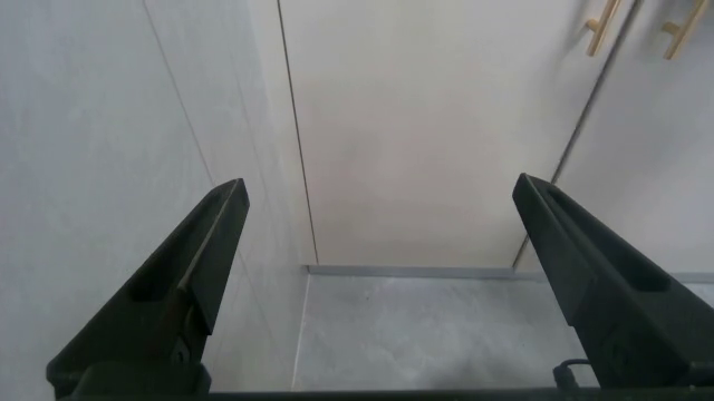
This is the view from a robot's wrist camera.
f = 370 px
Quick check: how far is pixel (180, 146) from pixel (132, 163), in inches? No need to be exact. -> 2 inches
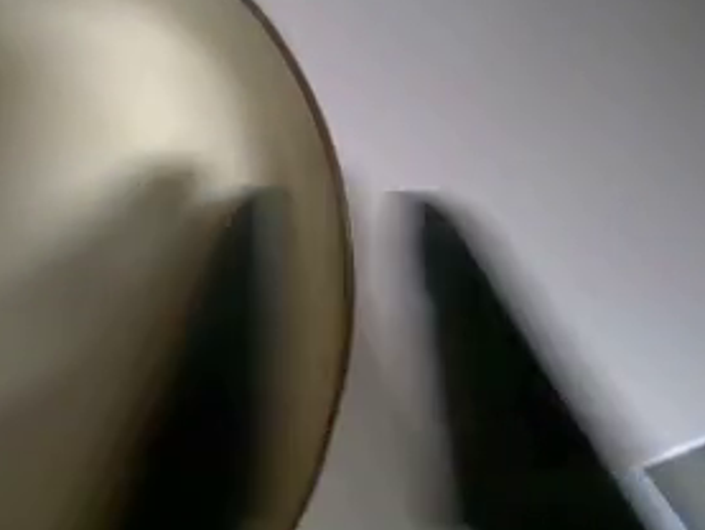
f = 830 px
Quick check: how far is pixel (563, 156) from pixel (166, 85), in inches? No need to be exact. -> 3 inches
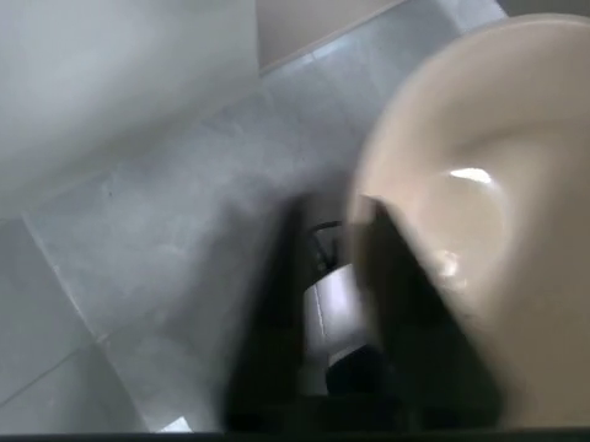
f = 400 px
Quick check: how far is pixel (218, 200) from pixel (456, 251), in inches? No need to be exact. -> 22 inches
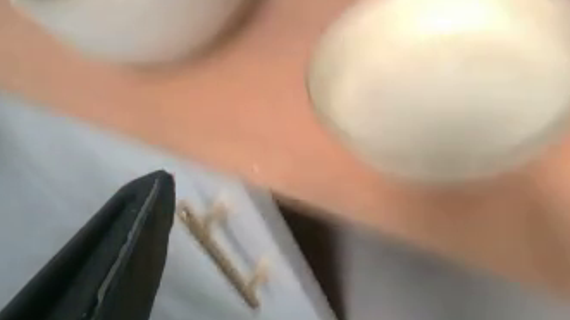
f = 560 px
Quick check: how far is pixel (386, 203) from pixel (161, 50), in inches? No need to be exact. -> 7 inches
